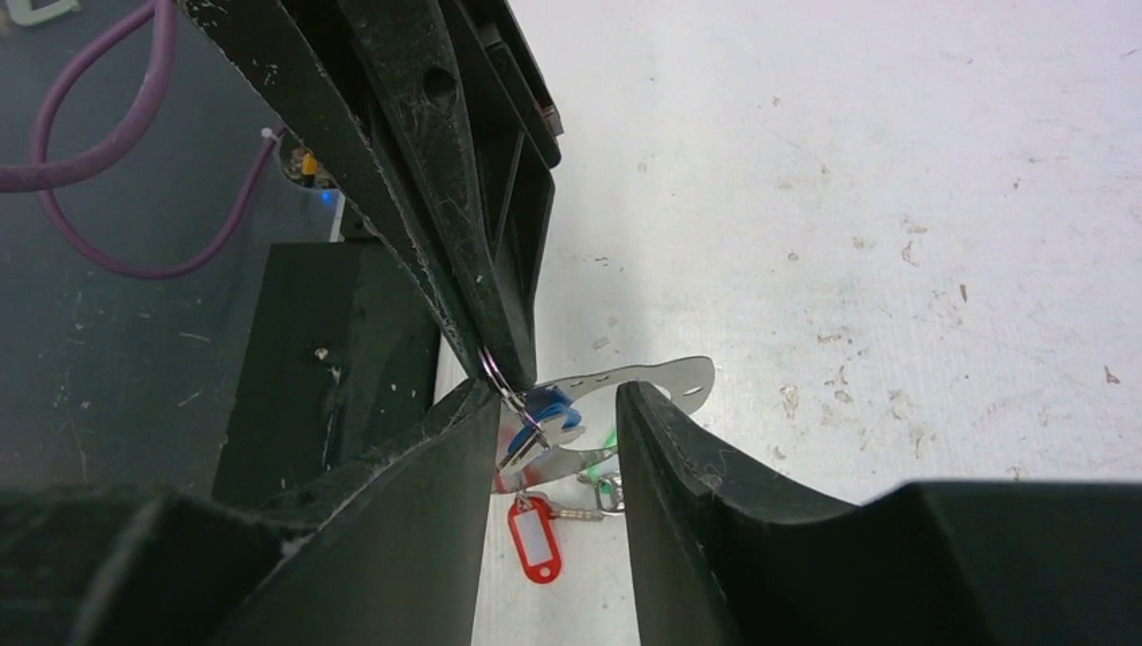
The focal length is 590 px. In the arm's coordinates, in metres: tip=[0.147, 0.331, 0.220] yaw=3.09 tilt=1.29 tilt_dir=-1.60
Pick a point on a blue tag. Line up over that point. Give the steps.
Blue tag: pixel (546, 411)
Spot straight below the gripper: (566, 424)
Offset right in the image ≈ -0.005 m
Offset up in the image ≈ 0.002 m
Image right, in the arm's axes = (cos(yaw), sin(yaw)) = (cos(3.09), sin(3.09)) = (-0.999, 0.052)
Image up, in the arm's axes = (-sin(yaw), cos(yaw)) = (-0.052, -0.999)
Move = offset right * image right + offset up * image up = -0.005 * (-0.999, 0.052) + 0.002 * (-0.052, -0.999) = (0.005, -0.002) m
Goal = tip + move = (0.147, 0.331) + (0.005, -0.002) = (0.152, 0.329) m
Length of the move = sqrt(0.005^2 + (-0.002)^2) = 0.005 m
Lined up already (within 0.02 m)? 0.005 < 0.02, so yes
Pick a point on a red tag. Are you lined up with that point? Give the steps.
Red tag: pixel (535, 539)
Spot straight below the gripper: (566, 424)
Offset right in the image ≈ -0.034 m
Offset up in the image ≈ -0.021 m
Image right, in the arm's axes = (cos(yaw), sin(yaw)) = (cos(3.09), sin(3.09)) = (-0.999, 0.052)
Image up, in the arm's axes = (-sin(yaw), cos(yaw)) = (-0.052, -0.999)
Move = offset right * image right + offset up * image up = -0.034 * (-0.999, 0.052) + (-0.021) * (-0.052, -0.999) = (0.035, 0.019) m
Goal = tip + move = (0.147, 0.331) + (0.035, 0.019) = (0.182, 0.350) m
Length of the move = sqrt(0.035^2 + 0.019^2) = 0.040 m
Lined up (within 0.02 m)? 0.040 >= 0.02, so no
